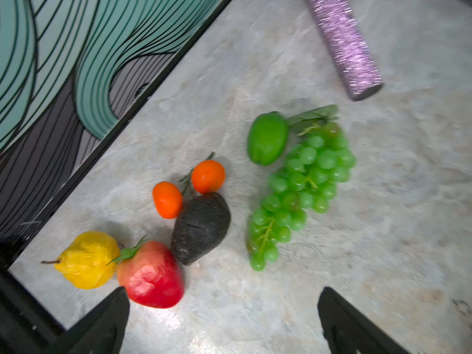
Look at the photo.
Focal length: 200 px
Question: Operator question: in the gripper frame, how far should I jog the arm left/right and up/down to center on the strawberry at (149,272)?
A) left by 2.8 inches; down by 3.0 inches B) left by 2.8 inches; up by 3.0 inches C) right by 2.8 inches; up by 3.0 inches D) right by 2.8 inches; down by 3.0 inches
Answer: A

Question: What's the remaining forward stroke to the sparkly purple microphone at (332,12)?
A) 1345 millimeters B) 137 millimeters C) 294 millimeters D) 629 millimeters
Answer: C

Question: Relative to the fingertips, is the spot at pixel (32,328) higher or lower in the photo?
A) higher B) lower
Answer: B

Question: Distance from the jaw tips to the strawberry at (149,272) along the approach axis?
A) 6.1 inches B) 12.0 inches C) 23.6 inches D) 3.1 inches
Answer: D

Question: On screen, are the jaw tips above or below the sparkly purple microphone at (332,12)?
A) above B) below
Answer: B

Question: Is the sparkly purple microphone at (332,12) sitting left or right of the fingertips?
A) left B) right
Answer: B

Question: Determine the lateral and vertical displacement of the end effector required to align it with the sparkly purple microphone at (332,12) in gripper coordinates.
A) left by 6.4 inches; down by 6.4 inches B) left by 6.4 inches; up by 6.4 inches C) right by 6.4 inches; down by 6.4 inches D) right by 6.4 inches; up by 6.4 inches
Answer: D

